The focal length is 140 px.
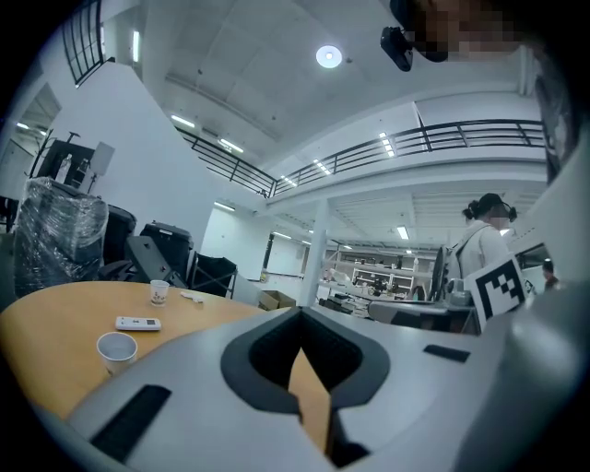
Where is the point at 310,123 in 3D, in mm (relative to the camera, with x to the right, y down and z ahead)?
(400, -3456, 3553)

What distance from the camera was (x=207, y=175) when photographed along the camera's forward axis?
205.6cm

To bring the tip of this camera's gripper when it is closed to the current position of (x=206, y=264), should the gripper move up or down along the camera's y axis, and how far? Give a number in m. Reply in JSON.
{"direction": "down", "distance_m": 0.273}

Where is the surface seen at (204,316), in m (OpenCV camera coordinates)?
(-0.366, 0.318, 0.445)

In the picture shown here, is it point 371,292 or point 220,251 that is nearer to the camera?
point 371,292

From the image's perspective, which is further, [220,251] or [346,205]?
[220,251]

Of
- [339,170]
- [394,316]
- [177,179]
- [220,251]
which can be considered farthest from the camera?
[220,251]

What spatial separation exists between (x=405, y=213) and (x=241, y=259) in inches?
199.58

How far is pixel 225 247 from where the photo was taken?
4402 millimetres

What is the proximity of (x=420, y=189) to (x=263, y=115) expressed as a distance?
4.88m

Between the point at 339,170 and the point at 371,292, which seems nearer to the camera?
the point at 371,292

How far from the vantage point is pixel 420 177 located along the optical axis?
1464 mm

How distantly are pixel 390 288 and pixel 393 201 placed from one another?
1701 millimetres

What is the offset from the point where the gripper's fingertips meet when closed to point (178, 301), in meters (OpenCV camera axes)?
(-0.528, 0.235, 0.358)

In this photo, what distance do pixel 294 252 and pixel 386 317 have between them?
536.1cm

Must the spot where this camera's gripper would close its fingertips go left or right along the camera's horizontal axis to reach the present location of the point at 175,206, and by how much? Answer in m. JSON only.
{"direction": "left", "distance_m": 1.838}

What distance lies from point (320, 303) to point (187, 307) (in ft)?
7.65

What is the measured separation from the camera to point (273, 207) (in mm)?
4038

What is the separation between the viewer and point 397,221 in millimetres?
3103

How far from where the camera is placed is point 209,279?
4.557 ft

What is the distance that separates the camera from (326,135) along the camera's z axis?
12.171ft

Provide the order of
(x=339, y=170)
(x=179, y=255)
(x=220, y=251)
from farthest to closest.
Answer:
(x=220, y=251) → (x=339, y=170) → (x=179, y=255)

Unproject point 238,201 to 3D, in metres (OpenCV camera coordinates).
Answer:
(-1.732, -1.030, 3.870)

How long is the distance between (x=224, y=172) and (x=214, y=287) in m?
3.51

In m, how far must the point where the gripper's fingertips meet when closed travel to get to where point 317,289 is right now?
2.56

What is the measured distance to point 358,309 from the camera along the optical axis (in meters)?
2.02

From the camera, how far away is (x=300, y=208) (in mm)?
3590
